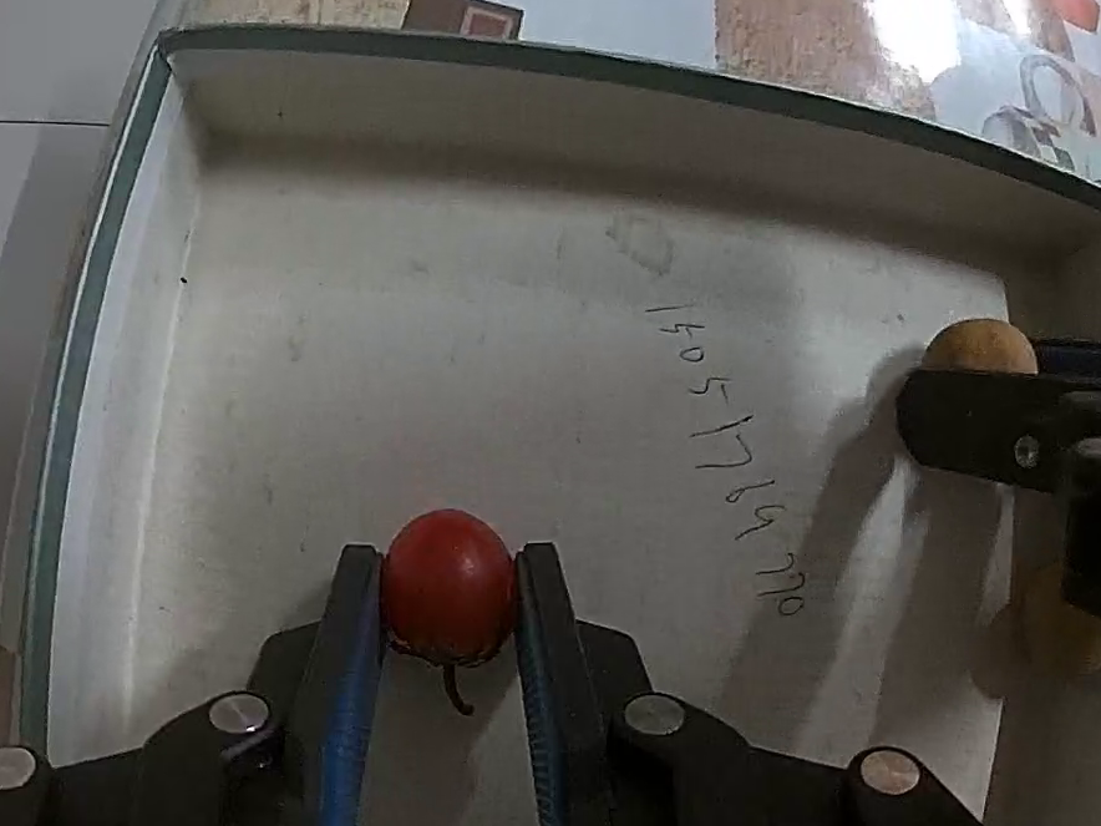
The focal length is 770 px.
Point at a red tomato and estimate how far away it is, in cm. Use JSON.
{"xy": [448, 573], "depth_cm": 10.7}
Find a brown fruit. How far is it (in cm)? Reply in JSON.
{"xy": [982, 343], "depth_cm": 12.5}
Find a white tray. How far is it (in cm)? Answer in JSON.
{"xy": [386, 275], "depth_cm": 14.1}
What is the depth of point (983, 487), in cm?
13.4
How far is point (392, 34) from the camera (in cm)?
11.8
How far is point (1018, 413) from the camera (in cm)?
10.0
